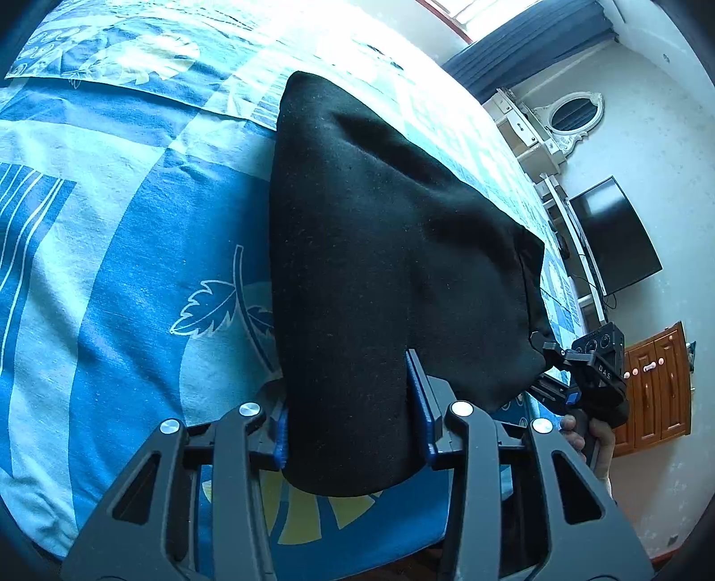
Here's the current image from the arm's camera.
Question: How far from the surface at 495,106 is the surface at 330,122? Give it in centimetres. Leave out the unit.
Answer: 313.8

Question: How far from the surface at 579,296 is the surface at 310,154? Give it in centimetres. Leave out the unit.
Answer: 200.5

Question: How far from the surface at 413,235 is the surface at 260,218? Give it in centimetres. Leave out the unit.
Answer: 9.2

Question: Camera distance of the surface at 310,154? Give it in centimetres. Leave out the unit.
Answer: 12.3

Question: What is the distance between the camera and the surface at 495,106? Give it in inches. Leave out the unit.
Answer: 86.4

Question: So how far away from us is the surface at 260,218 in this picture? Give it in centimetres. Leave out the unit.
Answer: 14.7

